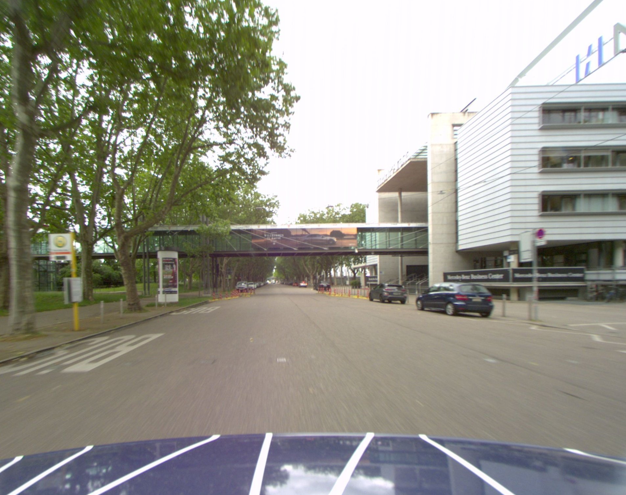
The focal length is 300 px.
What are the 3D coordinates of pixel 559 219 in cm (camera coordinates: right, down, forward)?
(1621, -169, 2333)

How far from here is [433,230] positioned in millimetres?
30918

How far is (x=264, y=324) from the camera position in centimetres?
1105

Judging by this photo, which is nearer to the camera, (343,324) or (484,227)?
(343,324)

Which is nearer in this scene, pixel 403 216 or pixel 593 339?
pixel 593 339

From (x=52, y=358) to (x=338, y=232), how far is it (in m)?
30.7

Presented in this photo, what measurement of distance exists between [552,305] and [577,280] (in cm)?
395

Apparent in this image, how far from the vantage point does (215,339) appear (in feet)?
26.7

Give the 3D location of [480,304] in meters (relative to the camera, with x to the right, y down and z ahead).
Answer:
(7.13, 2.58, 14.09)

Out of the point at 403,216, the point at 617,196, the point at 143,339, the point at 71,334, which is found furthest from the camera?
the point at 403,216

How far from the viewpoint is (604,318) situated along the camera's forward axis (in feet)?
47.4

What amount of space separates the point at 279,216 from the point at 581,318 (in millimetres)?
38933

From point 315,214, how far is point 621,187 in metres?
60.8

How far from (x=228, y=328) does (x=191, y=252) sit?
21291 millimetres

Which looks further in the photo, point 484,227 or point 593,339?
point 484,227

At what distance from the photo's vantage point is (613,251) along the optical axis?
25089 mm

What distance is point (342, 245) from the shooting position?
116 feet

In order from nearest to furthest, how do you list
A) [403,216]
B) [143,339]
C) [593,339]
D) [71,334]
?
[143,339]
[71,334]
[593,339]
[403,216]

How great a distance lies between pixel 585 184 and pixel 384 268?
23.7 meters

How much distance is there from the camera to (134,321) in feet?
40.2

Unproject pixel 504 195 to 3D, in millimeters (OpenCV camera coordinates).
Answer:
(12983, -3378, 23803)

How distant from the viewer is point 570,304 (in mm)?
20969

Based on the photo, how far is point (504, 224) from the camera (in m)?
23.6
